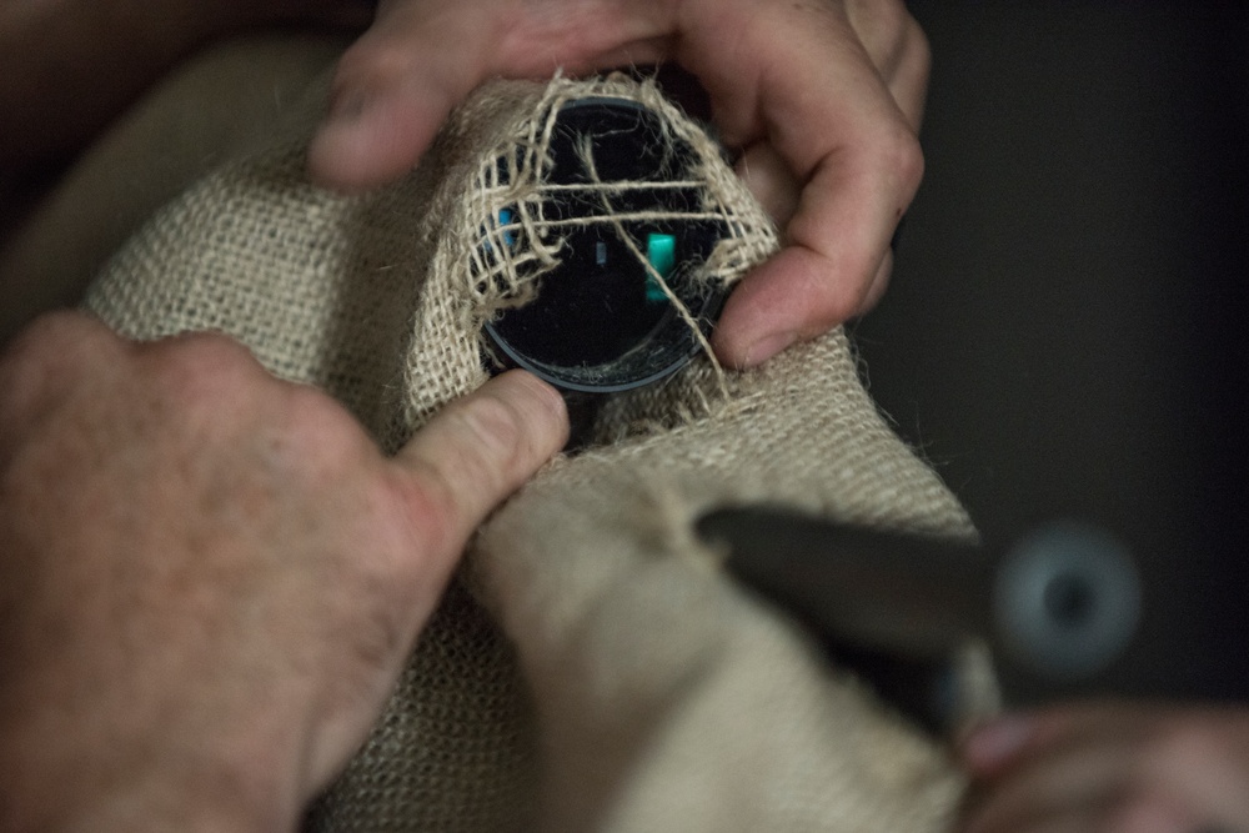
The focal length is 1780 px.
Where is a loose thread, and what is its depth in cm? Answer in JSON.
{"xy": [652, 271], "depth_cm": 39.9}
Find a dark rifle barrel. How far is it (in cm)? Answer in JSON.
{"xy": [942, 590], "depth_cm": 28.9}
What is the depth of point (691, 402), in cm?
40.9
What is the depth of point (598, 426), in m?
0.428
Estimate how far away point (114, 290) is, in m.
0.450
